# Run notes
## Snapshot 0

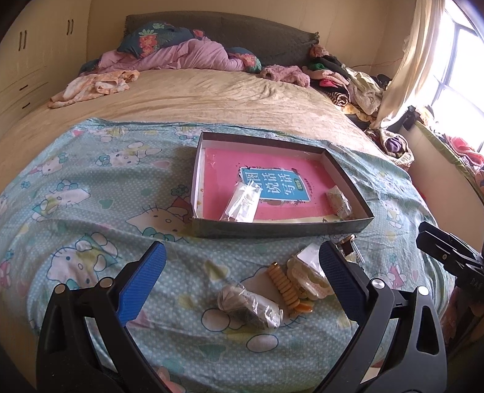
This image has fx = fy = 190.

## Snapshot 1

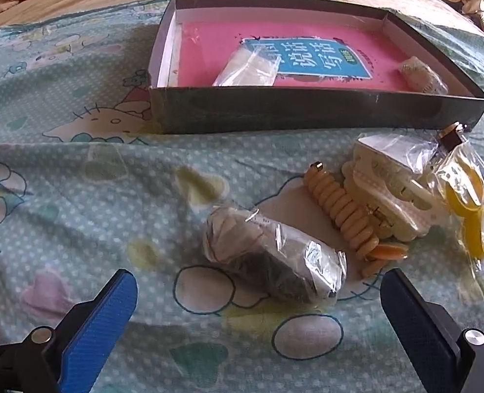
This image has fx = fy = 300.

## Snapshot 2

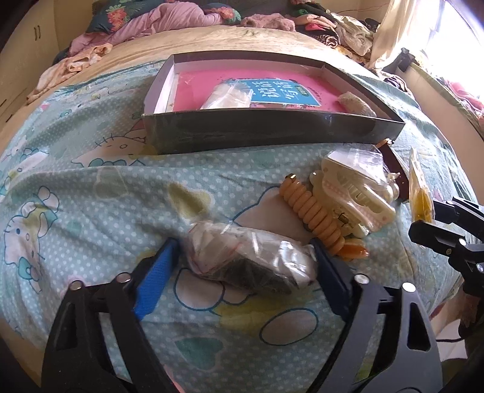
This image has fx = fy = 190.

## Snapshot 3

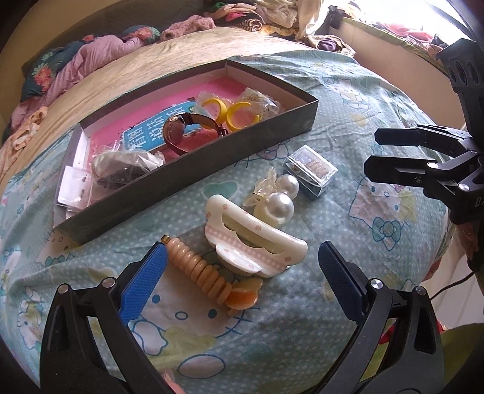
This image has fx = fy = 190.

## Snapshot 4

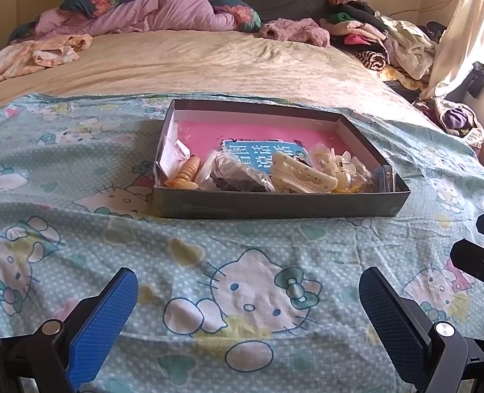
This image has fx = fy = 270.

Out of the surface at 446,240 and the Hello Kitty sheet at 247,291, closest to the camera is the Hello Kitty sheet at 247,291.
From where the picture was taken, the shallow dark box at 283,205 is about 27.0 centimetres away.
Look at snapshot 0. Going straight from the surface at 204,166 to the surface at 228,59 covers 129.0 centimetres.
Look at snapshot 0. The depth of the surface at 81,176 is 25.2 centimetres.
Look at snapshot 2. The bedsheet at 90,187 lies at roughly 11.0 centimetres from the camera.
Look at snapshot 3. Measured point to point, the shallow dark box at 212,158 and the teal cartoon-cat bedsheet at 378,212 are 16.7 centimetres apart.
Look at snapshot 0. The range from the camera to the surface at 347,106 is 142.2 centimetres.
